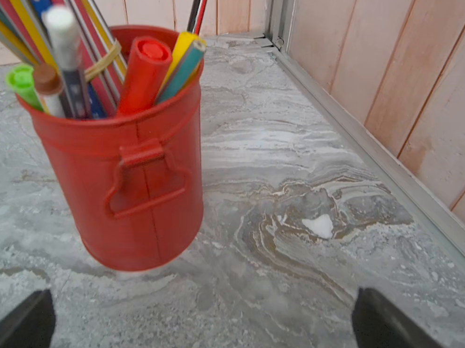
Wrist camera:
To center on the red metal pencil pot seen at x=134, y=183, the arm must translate left.
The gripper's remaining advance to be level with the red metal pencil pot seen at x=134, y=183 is 6 centimetres.
